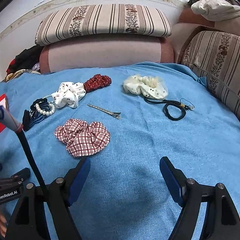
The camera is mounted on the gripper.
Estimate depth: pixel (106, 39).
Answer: Its depth is about 469 mm.
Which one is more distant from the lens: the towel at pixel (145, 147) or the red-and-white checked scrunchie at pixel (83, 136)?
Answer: The towel, I'd say.
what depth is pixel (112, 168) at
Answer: Around 161 mm.
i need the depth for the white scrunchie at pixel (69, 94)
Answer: Approximately 242 mm.
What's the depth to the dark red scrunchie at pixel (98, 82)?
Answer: 300 mm or so.
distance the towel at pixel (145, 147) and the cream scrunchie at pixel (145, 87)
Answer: That's roughly 164 mm.
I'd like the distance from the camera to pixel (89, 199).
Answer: Approximately 125 mm.
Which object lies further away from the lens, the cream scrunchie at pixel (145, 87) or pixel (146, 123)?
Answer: The cream scrunchie at pixel (145, 87) is the farther one.
